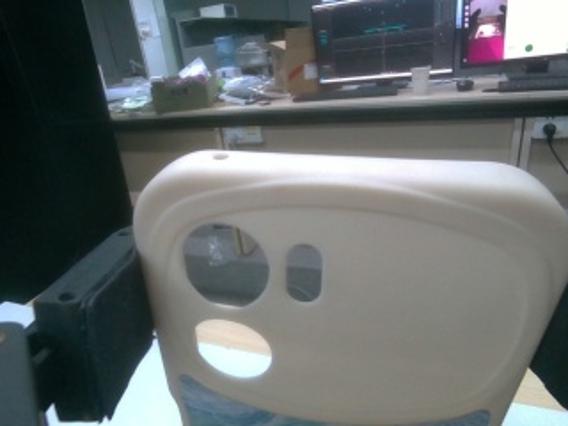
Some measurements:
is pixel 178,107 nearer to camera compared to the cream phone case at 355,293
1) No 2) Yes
1)
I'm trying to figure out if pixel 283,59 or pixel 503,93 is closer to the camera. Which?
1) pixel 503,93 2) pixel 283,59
1)
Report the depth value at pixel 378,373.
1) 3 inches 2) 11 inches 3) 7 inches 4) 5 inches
1)
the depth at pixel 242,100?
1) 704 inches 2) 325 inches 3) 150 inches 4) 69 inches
4)
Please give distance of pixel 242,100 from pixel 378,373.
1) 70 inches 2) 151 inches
1)
